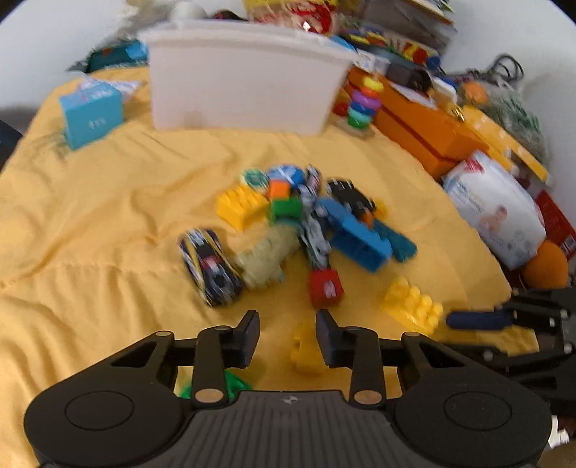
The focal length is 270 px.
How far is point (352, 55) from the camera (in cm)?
25.7
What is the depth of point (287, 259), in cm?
20.6
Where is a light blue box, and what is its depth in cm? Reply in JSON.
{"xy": [93, 111], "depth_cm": 23.5}
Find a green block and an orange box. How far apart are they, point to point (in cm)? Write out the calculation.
Green block: pixel (291, 207), depth ~ 21.0 cm
Orange box: pixel (279, 189), depth ~ 22.6 cm
Difference in the image plane ~ 2.1 cm
Depth difference = 22.6 - 21.0 = 1.6 cm
Total distance = sqrt(difference in the image plane**2 + depth difference**2) = sqrt(2.1**2 + 1.6**2) = 2.6 cm
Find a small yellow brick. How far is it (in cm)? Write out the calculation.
Location: (241, 205)
Opposite edges: (224, 192), (258, 220)
Apparent size = sqrt((258 - 224)**2 + (220 - 192)**2) = 44 px
True size ~ 3.8 cm
Distance = focal length * true size / apparent size = 270 * 3.8 / 44 = 23.3 cm
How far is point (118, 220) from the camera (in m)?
0.192
